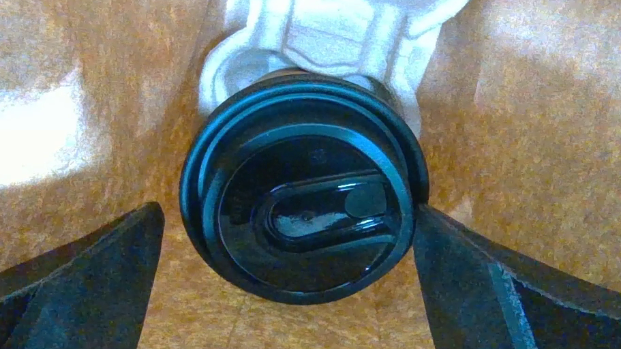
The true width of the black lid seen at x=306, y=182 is 3.0 inches.
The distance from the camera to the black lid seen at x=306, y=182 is 5.5 inches.
